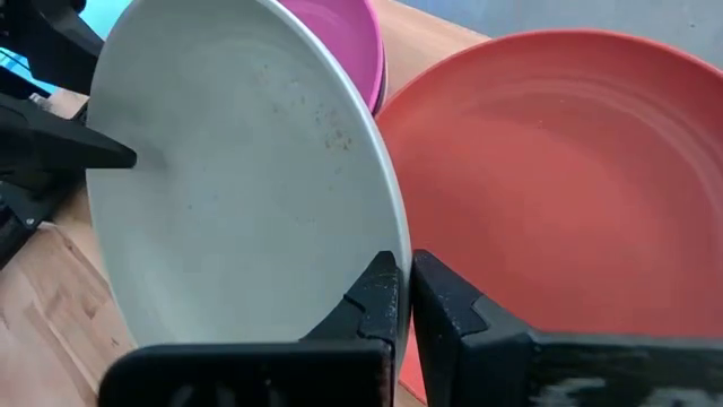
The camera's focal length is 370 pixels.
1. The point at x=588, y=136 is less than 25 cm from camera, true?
Yes
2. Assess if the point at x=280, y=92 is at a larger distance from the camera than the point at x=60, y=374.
No
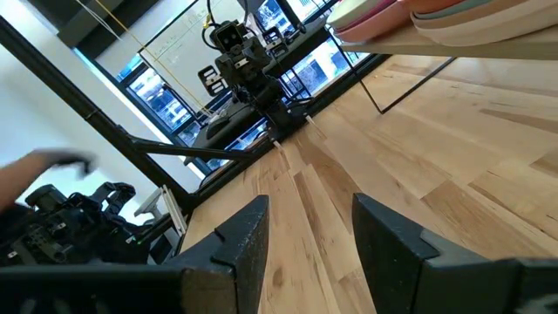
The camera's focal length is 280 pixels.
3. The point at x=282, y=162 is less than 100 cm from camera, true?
Yes
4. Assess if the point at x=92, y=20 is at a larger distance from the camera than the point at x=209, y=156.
Yes
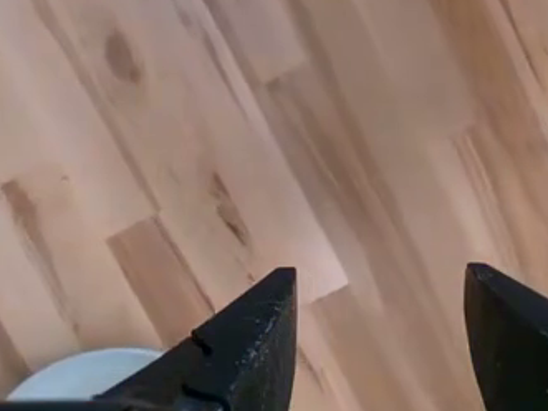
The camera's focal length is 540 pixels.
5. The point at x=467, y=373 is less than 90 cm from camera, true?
Yes
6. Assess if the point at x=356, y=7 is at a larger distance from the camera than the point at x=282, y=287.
Yes
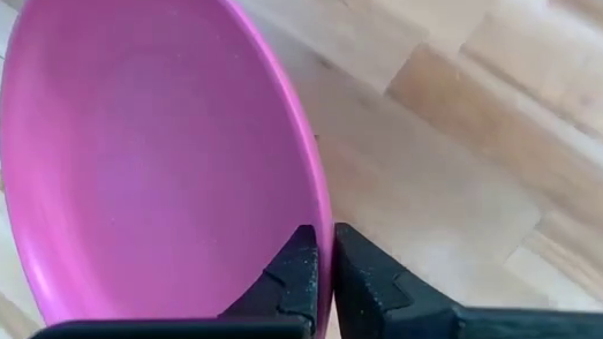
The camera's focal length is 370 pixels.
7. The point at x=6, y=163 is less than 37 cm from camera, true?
Yes
